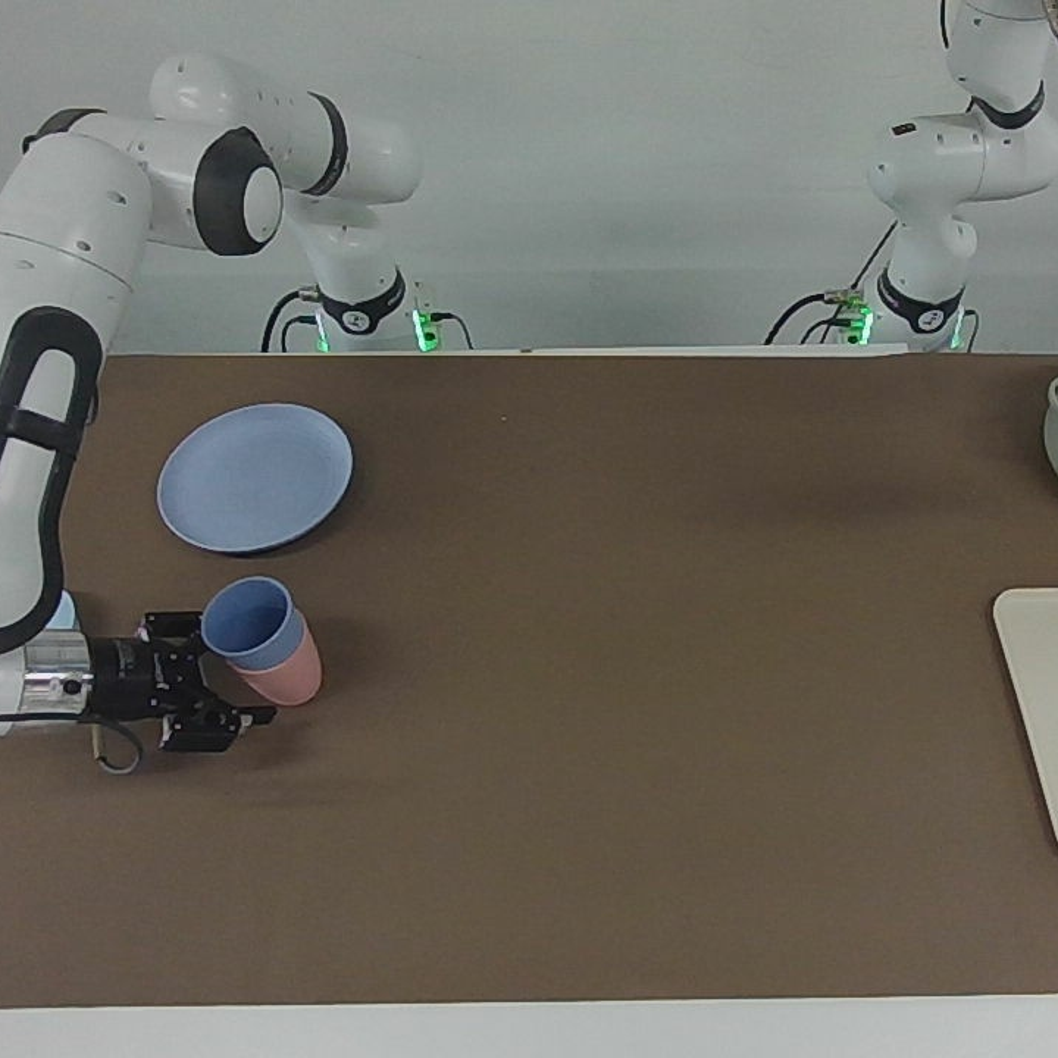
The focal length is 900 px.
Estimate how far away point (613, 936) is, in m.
0.81
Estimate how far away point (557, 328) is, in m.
2.02
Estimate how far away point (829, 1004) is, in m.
0.78
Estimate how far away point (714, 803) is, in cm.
88.7
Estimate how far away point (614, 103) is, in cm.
160.1
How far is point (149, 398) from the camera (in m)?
1.18
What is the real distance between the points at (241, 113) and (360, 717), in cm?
60.3
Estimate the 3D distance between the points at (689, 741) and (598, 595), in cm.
20.0
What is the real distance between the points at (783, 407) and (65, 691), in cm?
85.8
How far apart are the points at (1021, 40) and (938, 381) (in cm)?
40.8
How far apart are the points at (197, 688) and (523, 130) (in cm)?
119.1
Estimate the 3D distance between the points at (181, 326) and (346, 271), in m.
0.95
